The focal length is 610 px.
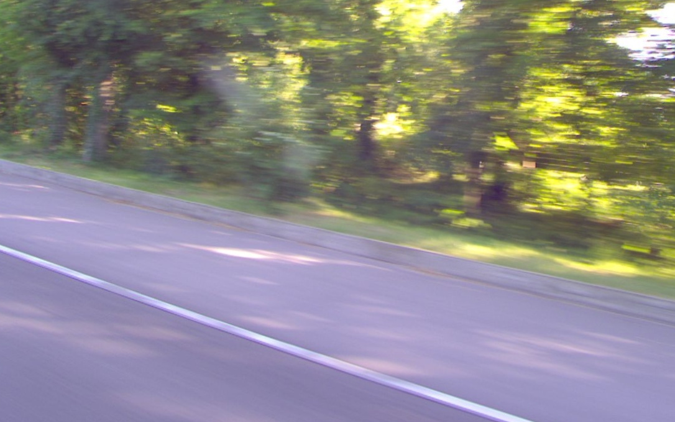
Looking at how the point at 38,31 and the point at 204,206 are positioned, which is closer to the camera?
the point at 204,206

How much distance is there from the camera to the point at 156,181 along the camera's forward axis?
16395 mm

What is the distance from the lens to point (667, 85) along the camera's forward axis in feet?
34.9

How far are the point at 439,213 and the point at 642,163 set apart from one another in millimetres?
5664

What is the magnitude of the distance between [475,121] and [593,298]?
184 inches

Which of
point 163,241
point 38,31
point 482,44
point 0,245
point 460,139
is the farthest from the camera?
point 38,31

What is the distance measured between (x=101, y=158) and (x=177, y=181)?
2.96m

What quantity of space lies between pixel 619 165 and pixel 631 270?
260 inches

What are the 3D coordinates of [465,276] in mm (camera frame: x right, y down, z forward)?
(1949, 951, 9310)

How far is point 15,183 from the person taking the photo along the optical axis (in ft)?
50.2

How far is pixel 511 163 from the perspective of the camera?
755 inches

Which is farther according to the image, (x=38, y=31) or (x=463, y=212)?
(x=38, y=31)

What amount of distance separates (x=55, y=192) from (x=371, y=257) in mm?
8233

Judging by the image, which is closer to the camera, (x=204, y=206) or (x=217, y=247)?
(x=217, y=247)

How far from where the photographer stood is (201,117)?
1652 cm

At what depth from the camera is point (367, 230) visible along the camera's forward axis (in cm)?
1119

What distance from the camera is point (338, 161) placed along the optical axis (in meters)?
17.5

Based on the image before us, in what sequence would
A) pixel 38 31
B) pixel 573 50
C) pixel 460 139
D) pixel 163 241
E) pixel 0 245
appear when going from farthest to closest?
pixel 38 31, pixel 460 139, pixel 573 50, pixel 163 241, pixel 0 245

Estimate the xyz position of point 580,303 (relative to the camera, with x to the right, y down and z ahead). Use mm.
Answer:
(3343, 1226, 8368)

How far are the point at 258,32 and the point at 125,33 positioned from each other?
199 inches

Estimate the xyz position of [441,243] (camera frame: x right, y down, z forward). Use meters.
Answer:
(1.78, 0.54, 10.45)

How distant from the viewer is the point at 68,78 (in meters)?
16.8

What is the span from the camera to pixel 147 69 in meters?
16.9
